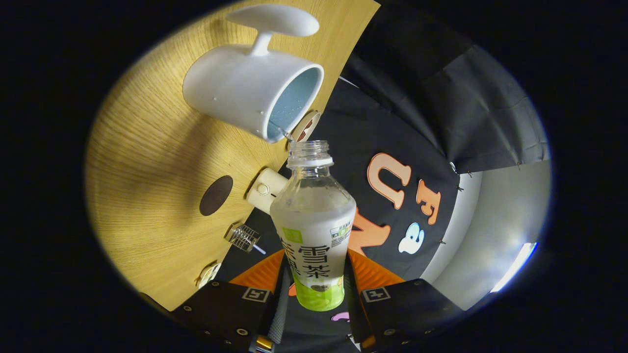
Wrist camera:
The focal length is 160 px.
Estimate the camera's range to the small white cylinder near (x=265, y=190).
Approximately 426 millimetres.
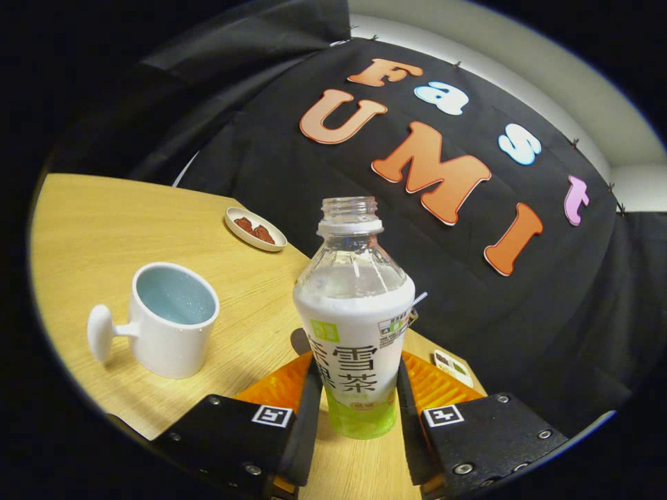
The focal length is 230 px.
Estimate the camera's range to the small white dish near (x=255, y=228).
Approximately 623 millimetres.
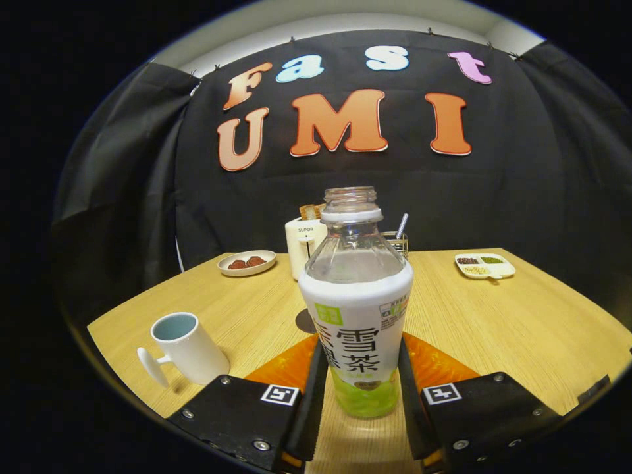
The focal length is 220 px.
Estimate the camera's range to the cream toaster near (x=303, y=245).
Approximately 488 millimetres.
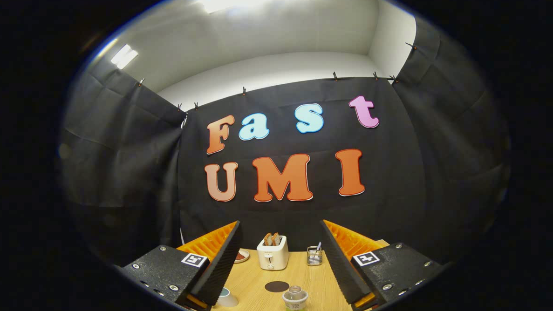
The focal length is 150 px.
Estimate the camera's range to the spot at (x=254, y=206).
Approximately 869 millimetres.
